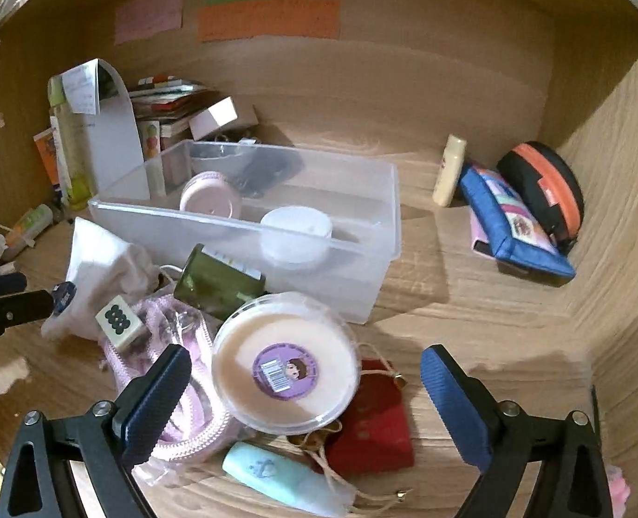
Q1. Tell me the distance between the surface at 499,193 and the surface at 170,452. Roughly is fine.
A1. 38cm

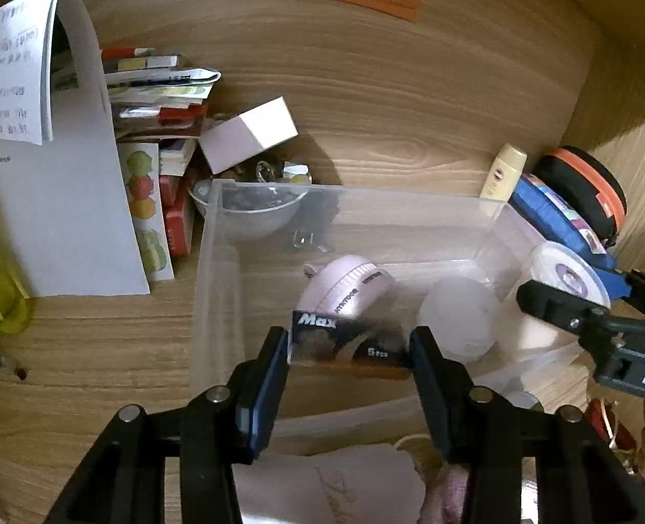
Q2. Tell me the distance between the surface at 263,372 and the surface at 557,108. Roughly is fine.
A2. 50cm

